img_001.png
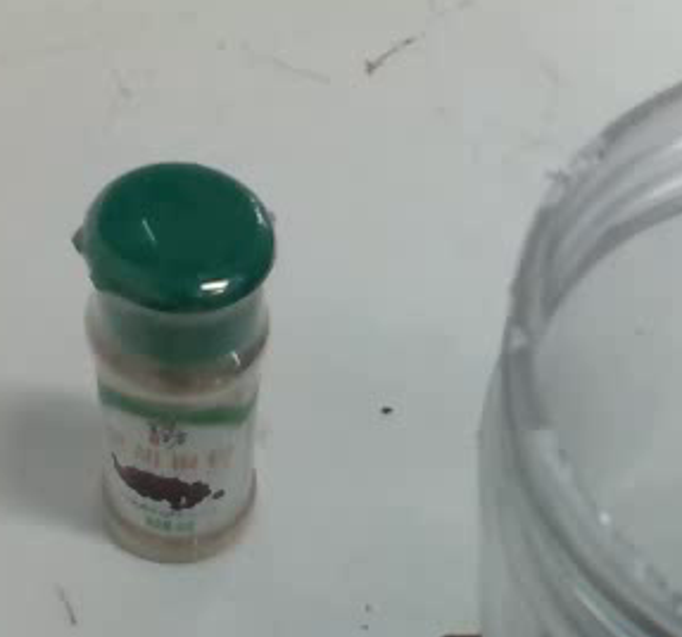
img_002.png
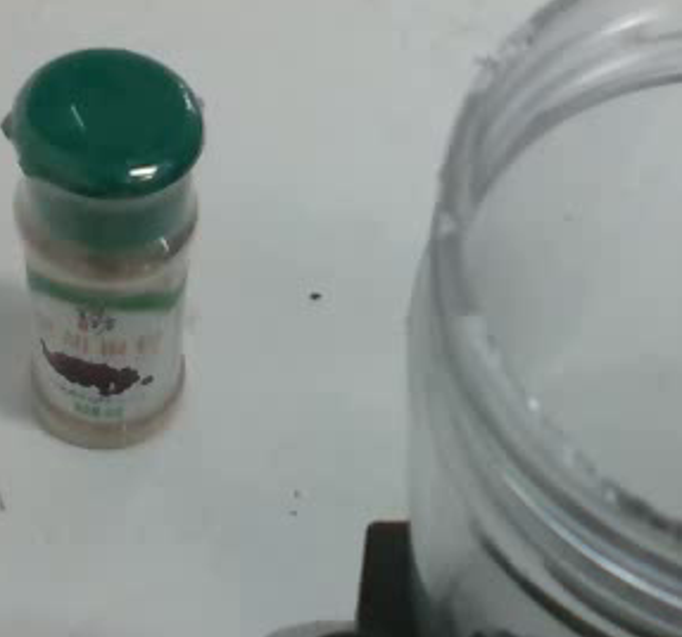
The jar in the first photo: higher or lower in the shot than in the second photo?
lower
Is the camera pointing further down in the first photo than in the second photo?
no
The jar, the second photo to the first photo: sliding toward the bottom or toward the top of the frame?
toward the bottom
